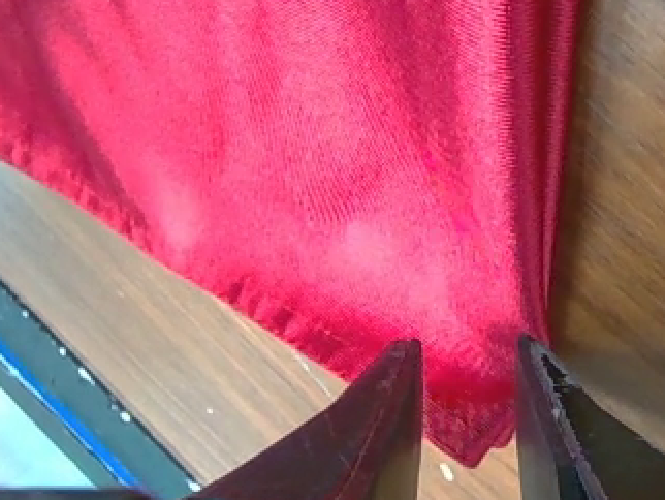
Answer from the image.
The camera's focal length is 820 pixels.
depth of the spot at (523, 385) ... 0.133 meters
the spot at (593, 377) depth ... 0.142 meters
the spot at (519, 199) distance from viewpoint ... 0.120 meters
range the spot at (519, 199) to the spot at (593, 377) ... 0.043 meters
